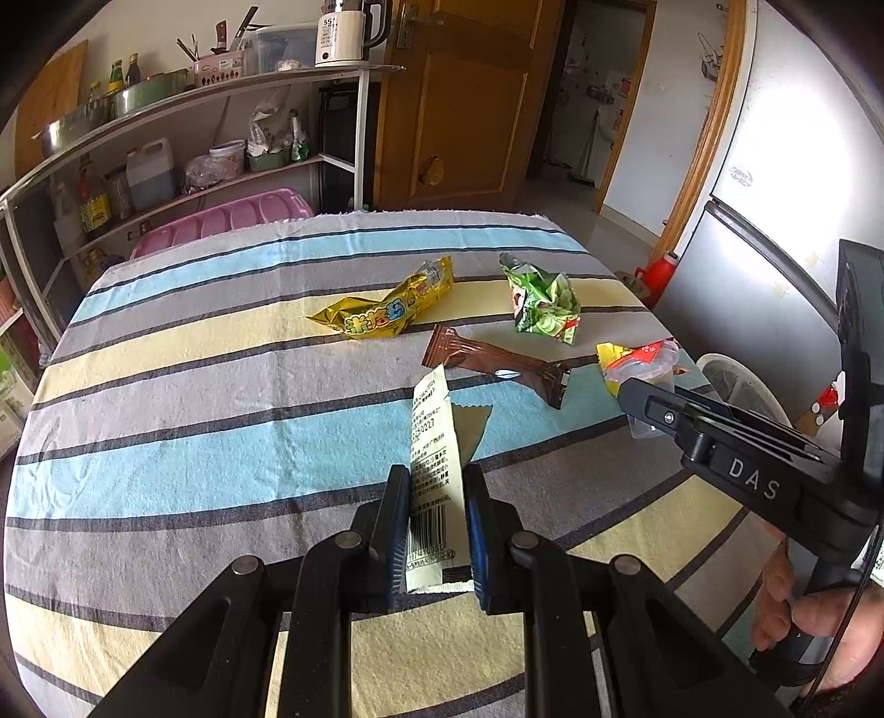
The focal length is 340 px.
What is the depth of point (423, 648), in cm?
10.5
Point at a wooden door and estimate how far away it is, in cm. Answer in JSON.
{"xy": [470, 100], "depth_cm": 91.6}
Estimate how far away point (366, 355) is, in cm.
20.1
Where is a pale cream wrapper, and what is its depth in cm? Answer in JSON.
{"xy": [434, 459], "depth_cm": 11.3}
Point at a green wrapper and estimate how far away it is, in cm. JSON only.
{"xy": [545, 304], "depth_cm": 19.3}
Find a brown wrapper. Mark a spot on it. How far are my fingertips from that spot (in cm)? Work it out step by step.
Where the fingertips would meet: pixel (438, 474), depth ≈ 13.1 cm
Brown wrapper: pixel (498, 368), depth ≈ 19.2 cm
Forward = object depth - fingertip depth = 19.2 - 13.1 = 6.1 cm
Right of the fingertips ≈ 3.4 cm
Down from the fingertips ≈ -4.5 cm
Straight-line distance = √(forward² + right² + down²) = √(6.1² + 3.4² + (-4.5)²) = 8.3 cm
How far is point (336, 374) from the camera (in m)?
0.189
